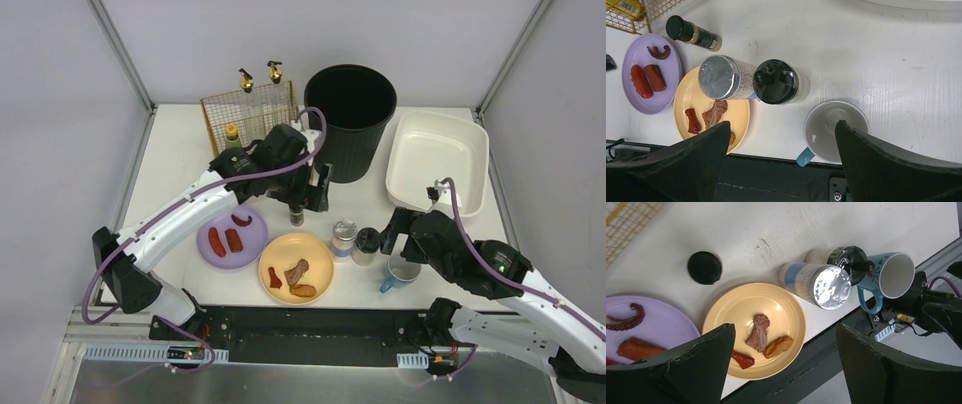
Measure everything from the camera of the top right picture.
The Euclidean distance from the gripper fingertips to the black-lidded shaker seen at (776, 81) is 102 millimeters.
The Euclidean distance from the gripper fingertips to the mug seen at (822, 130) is 130 millimeters.
